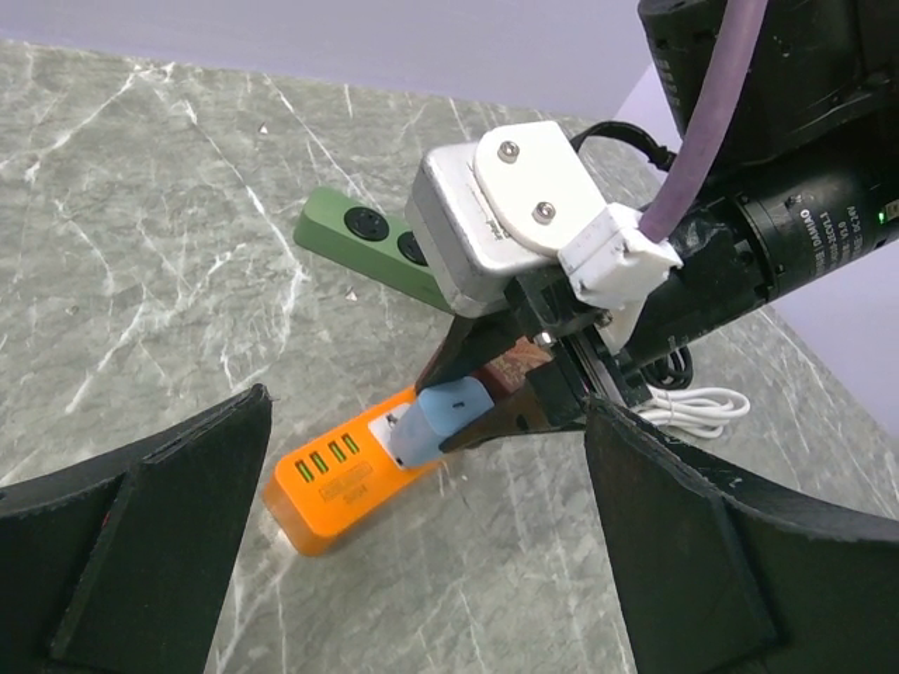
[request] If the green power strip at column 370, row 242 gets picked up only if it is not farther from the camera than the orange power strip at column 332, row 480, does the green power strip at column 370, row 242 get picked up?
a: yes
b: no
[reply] b
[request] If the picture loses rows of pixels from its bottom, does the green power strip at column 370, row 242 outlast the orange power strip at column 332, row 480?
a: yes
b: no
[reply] a
